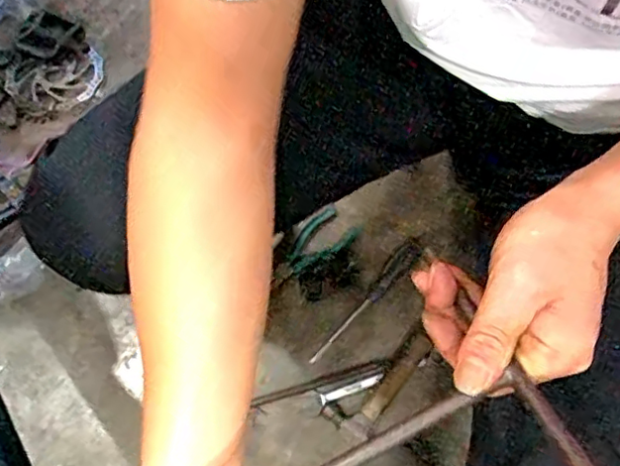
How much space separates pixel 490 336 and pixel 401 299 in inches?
21.98

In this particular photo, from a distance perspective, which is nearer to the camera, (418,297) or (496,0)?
(496,0)

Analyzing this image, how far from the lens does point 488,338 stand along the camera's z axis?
11.86 inches

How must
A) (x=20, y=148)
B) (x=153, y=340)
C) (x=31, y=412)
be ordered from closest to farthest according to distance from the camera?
(x=153, y=340), (x=31, y=412), (x=20, y=148)

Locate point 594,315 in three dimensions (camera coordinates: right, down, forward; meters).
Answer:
(0.146, 0.042, 0.308)

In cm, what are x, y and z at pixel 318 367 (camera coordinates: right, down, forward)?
(1.2, 18.9, 84.8)

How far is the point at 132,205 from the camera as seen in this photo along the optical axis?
0.348m

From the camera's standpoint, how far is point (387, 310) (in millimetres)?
857

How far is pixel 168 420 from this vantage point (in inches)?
13.79

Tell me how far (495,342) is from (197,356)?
16.5 cm

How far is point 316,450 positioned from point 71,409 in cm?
35.1

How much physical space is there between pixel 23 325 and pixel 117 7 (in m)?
0.538

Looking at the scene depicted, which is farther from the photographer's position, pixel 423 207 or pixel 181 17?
pixel 423 207

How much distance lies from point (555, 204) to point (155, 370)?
9.56 inches

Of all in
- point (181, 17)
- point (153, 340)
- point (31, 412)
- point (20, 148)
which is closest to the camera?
point (181, 17)

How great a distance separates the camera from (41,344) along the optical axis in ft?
2.833

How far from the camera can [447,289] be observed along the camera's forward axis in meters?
0.342

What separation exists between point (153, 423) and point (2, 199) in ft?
2.183

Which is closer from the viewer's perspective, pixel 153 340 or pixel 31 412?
pixel 153 340

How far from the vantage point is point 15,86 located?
3.241ft

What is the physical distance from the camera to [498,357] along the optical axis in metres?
0.300

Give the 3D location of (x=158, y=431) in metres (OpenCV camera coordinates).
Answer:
(-0.089, 0.117, 0.353)

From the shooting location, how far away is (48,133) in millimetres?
955
